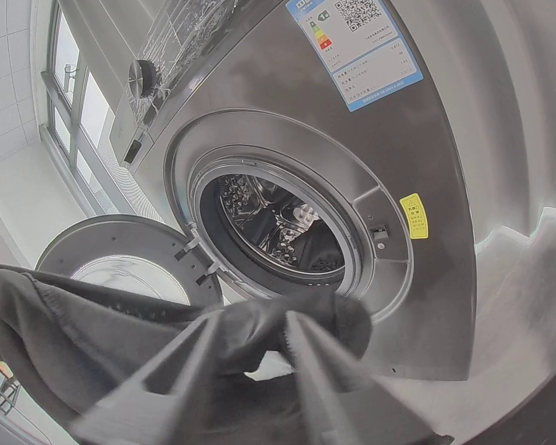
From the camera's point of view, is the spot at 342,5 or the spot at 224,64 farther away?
spot at 224,64
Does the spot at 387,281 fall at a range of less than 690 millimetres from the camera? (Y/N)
Y
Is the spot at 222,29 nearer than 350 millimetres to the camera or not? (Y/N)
Y
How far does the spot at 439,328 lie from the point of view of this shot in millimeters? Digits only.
286
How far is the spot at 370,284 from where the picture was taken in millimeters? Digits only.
312
